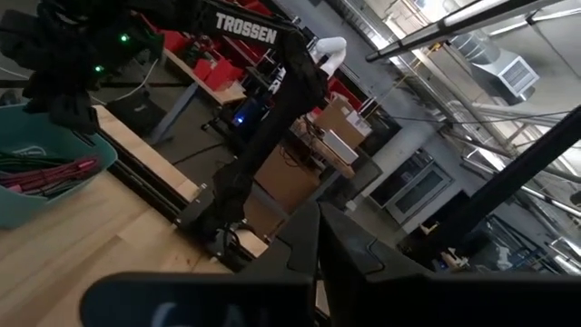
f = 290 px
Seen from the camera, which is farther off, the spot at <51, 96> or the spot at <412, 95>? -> the spot at <412, 95>
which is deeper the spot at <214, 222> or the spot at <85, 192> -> the spot at <214, 222>
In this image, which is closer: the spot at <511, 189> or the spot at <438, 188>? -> the spot at <511, 189>
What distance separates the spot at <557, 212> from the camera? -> roughly 469.6 cm
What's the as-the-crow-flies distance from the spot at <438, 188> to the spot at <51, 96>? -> roughly 565.5 cm
